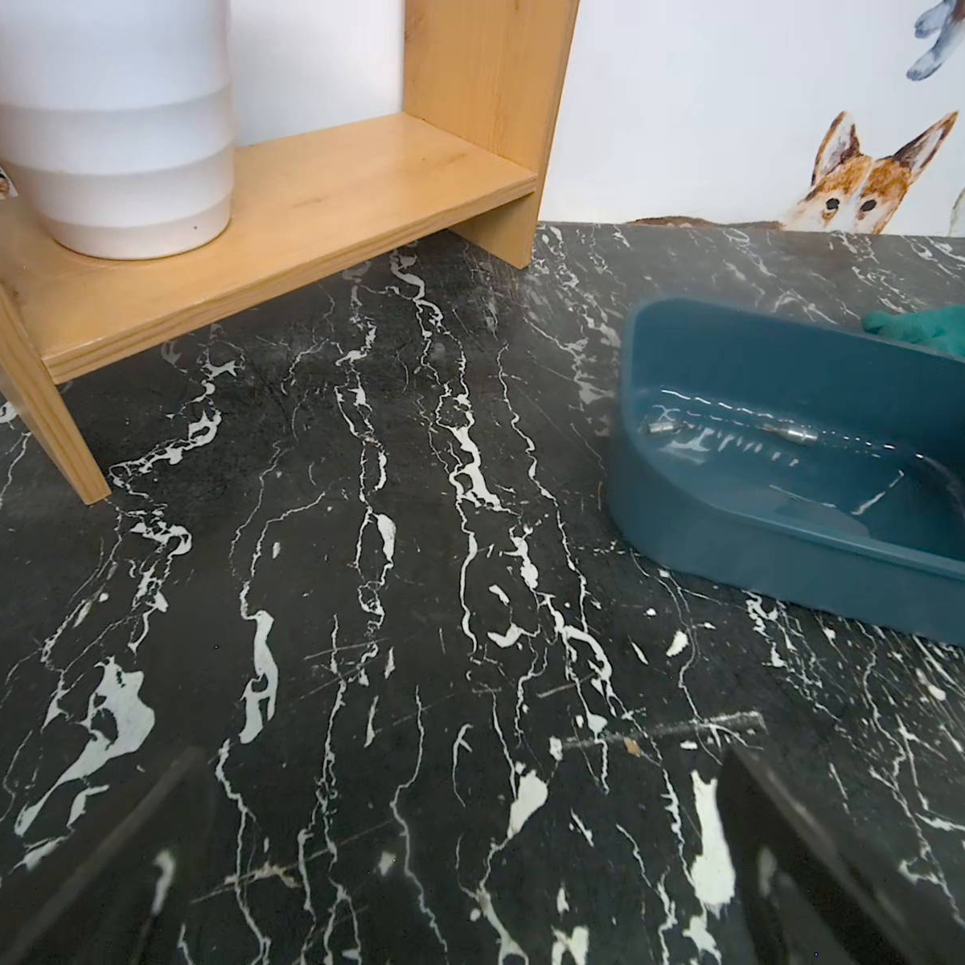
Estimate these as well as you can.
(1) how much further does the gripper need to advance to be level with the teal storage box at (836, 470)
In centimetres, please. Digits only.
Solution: 23.8
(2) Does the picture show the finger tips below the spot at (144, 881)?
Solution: no
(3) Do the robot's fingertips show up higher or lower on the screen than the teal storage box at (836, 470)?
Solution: lower
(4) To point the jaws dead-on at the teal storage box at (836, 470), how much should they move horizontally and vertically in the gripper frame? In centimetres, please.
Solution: right by 23.0, then down by 6.5
